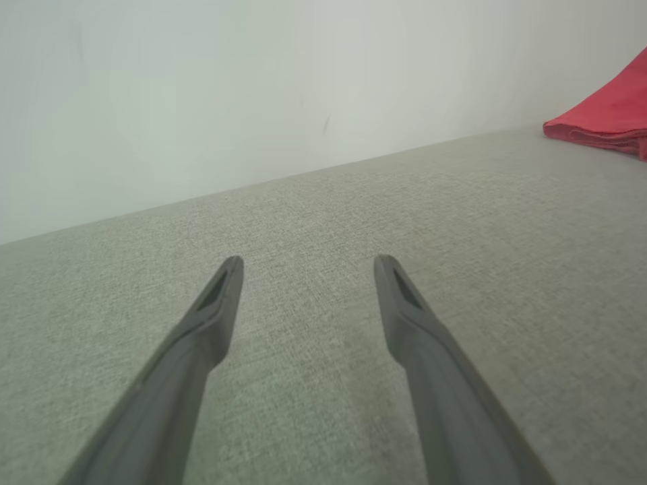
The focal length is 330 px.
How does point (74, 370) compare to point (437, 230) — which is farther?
point (437, 230)

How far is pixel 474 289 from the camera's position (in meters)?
0.151

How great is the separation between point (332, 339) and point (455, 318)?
5.2 centimetres

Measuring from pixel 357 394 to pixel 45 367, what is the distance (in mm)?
129

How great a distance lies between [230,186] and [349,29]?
262 mm

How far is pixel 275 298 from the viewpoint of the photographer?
15.2 cm

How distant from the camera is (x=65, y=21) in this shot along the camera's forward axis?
314 millimetres

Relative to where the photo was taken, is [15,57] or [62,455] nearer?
[62,455]

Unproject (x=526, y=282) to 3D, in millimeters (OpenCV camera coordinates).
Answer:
(94, 19, 154)

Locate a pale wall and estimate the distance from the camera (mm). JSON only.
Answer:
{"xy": [210, 87], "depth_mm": 397}

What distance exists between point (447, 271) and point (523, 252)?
0.148 ft

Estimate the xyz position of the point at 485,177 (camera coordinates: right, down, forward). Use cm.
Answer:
(12.6, -5.0, 26.1)

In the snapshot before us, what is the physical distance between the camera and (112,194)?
1.307 ft

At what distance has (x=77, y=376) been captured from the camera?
0.120 m

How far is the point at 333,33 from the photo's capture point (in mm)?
431

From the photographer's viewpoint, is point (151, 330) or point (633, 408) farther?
point (151, 330)

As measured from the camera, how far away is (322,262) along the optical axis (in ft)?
0.572

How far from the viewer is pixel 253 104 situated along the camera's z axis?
1.398 feet
